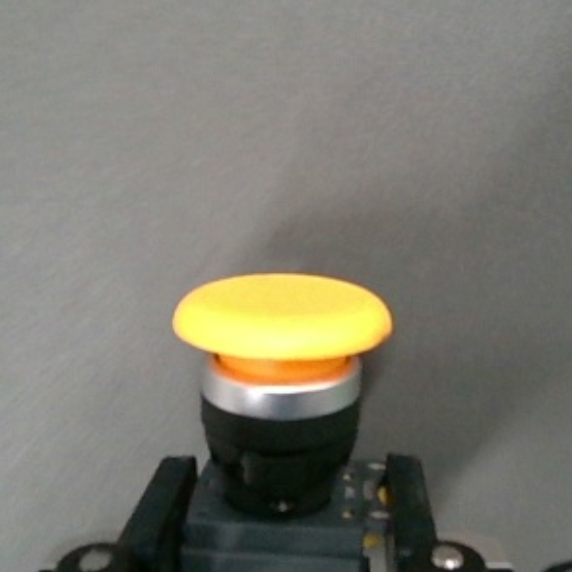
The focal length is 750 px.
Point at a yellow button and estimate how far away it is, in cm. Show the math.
Location: (260, 320)
Endpoints: (173, 326), (390, 326)
Apparent span = 390 - 173 = 217 px
Physical span ≈ 3.8 cm
Distance from the camera = focal length * physical span / apparent span = 750 * 3.8 / 217 = 13.1 cm
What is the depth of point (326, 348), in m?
0.12
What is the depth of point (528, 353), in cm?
17.4
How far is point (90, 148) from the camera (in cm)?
16.5
